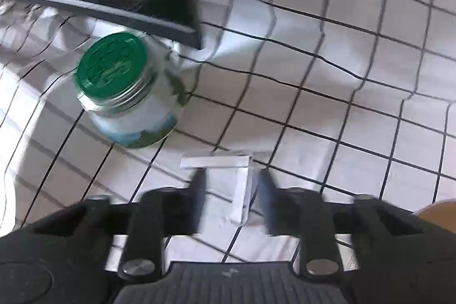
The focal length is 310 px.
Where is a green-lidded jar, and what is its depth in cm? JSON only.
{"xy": [130, 91], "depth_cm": 21.7}
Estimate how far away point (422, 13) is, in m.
0.205
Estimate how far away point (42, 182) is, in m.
0.258
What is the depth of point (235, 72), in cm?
28.3
